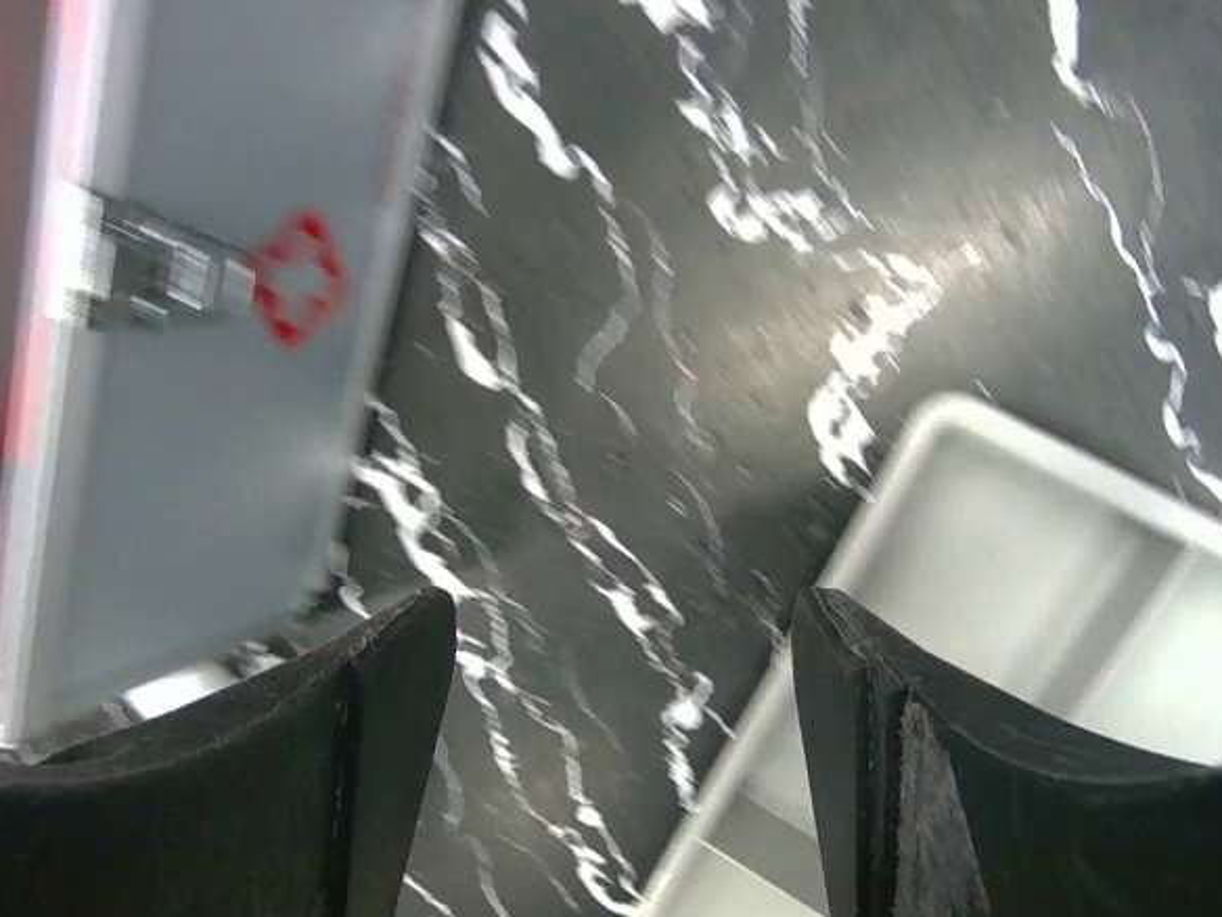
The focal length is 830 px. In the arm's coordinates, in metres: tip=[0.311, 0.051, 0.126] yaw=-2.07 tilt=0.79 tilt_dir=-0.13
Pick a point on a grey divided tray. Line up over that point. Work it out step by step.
Grey divided tray: pixel (1057, 576)
Going straight down, the gripper lands at: (757, 511)
Error right in the image ≈ 0.087 m
Error up in the image ≈ -0.014 m
Image right, in the arm's axes = (cos(yaw), sin(yaw)) = (cos(-2.07), sin(-2.07)) = (-0.479, -0.878)
Image up, in the arm's axes = (-sin(yaw), cos(yaw)) = (0.878, -0.479)
Move = error right × image right + error up × image up = 0.087 × (-0.479, -0.878) + (-0.014) × (0.878, -0.479) = (-0.054, -0.070) m
Goal = tip + move = (0.311, 0.051) + (-0.054, -0.070) = (0.257, -0.019) m
Length of the move = √((-0.054)² + (-0.070)²) = 0.088 m
Lined up already (within 0.02 m)? 0.088 ≥ 0.02, so no
